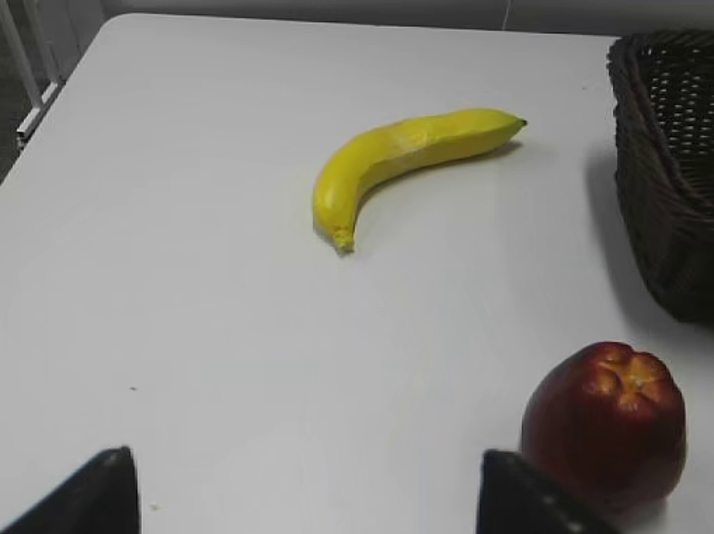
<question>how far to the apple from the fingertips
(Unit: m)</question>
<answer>0.231 meters.</answer>
